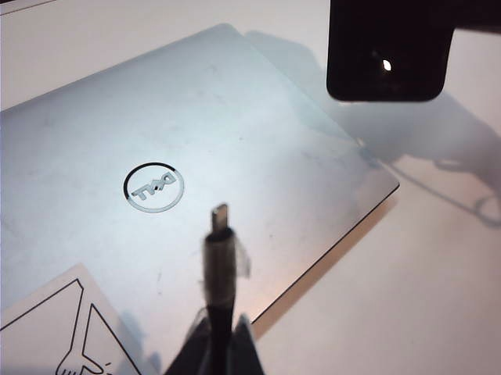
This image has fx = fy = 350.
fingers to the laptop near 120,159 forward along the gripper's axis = 7 in
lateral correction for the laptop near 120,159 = left
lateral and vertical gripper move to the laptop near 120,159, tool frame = 4 in to the left; 1 in down
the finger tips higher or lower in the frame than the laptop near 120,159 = lower
